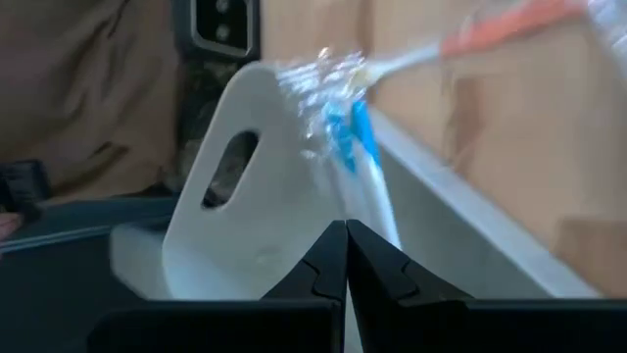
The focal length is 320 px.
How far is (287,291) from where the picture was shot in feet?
0.197

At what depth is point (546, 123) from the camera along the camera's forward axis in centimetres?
13.1

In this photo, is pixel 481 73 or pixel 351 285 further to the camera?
pixel 481 73

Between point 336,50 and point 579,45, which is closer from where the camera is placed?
point 579,45

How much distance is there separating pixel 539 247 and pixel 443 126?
0.068 m

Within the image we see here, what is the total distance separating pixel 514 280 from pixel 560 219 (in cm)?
3.3

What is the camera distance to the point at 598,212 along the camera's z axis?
12.2cm

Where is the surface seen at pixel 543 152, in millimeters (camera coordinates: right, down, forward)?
(94, -10, 132)

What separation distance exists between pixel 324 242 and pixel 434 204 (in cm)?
9.3

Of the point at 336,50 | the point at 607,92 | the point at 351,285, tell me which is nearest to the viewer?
the point at 351,285

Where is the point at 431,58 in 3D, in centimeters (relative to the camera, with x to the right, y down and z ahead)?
(5.6, -5.9, 15.9)

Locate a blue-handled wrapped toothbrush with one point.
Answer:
(358, 161)

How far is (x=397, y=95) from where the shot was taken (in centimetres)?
17.2

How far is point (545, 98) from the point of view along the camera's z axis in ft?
0.427

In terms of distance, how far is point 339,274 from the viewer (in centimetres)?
6.7

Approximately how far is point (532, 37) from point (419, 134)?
6.2cm

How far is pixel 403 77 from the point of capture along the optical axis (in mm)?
169

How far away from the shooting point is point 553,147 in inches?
5.12
